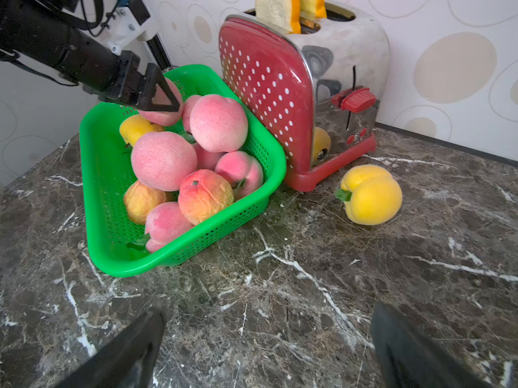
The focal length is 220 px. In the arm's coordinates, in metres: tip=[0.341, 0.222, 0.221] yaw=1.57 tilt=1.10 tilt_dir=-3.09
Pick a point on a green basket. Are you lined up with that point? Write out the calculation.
Green basket: pixel (128, 268)
Where the gripper would land if lowered vertically: (289, 347)
Error right in the image ≈ -0.168 m
Error up in the image ≈ 0.061 m
Image right, in the arm's axes = (cos(yaw), sin(yaw)) = (cos(1.57), sin(1.57)) = (0.001, 1.000)
Image up, in the arm's axes = (-sin(yaw), cos(yaw)) = (-1.000, 0.001)
Move = error right × image right + error up × image up = -0.168 × (0.001, 1.000) + 0.061 × (-1.000, 0.001) = (-0.061, -0.168) m
New position = tip + move = (0.341, 0.222) + (-0.061, -0.168) = (0.280, 0.054) m
Length of the move = √((-0.061)² + (-0.168)²) = 0.179 m
Lined up (within 0.02 m)? 0.179 ≥ 0.02, so no
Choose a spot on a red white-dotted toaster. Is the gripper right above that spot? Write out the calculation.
Red white-dotted toaster: pixel (263, 94)
Where the gripper would land if lowered vertically: (289, 347)
Error right in the image ≈ -0.017 m
Error up in the image ≈ 0.265 m
Image right, in the arm's axes = (cos(yaw), sin(yaw)) = (cos(1.57), sin(1.57)) = (0.001, 1.000)
Image up, in the arm's axes = (-sin(yaw), cos(yaw)) = (-1.000, 0.001)
Move = error right × image right + error up × image up = -0.017 × (0.001, 1.000) + 0.265 × (-1.000, 0.001) = (-0.265, -0.017) m
New position = tip + move = (0.341, 0.222) + (-0.265, -0.017) = (0.076, 0.205) m
Length of the move = √((-0.265)² + (-0.017)²) = 0.266 m
Lined up (within 0.02 m)? 0.266 ≥ 0.02, so no
